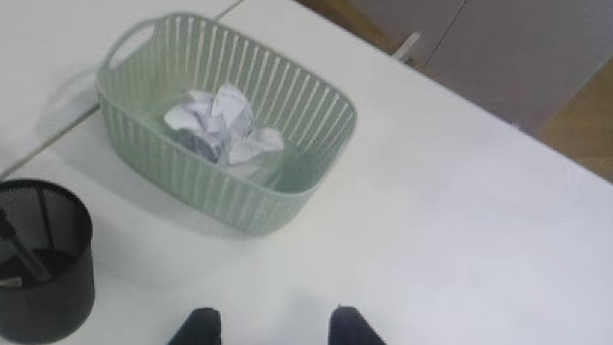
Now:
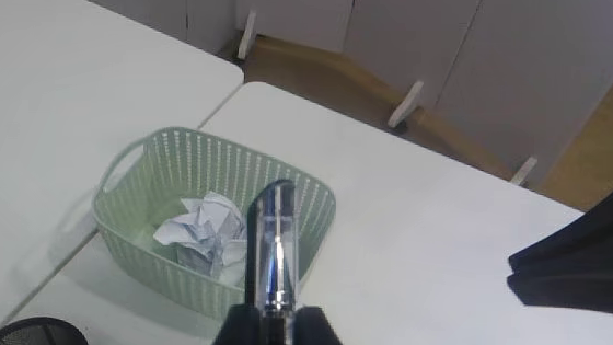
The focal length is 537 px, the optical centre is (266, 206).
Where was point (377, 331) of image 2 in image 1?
[371, 254]
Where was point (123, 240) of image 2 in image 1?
[129, 116]
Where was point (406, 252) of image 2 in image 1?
[407, 183]
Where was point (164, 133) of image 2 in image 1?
[178, 17]
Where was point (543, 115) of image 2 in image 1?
[531, 87]
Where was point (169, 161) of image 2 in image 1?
[178, 48]
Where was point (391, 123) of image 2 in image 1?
hidden
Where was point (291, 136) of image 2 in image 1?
[303, 50]
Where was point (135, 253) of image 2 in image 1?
[139, 134]
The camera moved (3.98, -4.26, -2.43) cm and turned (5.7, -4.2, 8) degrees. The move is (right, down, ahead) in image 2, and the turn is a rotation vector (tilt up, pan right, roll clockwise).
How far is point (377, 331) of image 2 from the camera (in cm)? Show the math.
In image 1: (371, 254)
Lens distortion: small
Without the rotation = (371, 254) rotated by (-5.7, 4.2, -8) degrees = (424, 291)
Shift in x = 424 - 377 = 47 px
Pixels from centre = 424 - 266 = 158 px
Depth = (focal length × move right - pixels from centre × move ahead) / shift = (537 × 3.98 - 158 × (-2.43)) / 47 = (2137.26 - (-383.94)) / 47 = 2521.2 / 47 = 53.6 cm
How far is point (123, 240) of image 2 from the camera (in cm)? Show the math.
In image 1: (129, 116)
Lens distortion: small
Without the rotation = (129, 116) rotated by (-5.7, 4.2, -8) degrees = (164, 188)
Shift in y = 188 - 240 = -52 px
Pixels from centre = 188 - 206 = -18 px
Depth = (focal length × move down - pixels from centre × move ahead) / shift = (537 × (-4.26) - (-18) × (-2.43)) / (-52) = (-2287.62 - 43.74) / (-52) = -2331.36 / (-52) = 44.8 cm
